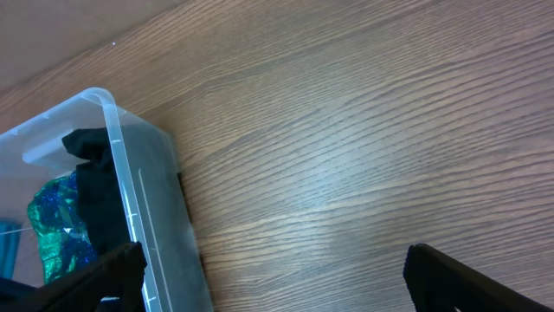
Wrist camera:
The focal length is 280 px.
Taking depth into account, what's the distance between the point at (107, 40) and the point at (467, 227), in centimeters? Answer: 61.5 centimeters
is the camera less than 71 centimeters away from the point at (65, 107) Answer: Yep
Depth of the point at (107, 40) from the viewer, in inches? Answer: 19.5 inches
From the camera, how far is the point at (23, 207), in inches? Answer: 19.4 inches
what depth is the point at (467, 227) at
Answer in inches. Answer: 12.3 inches
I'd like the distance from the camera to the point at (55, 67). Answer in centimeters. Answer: 52.0 centimeters
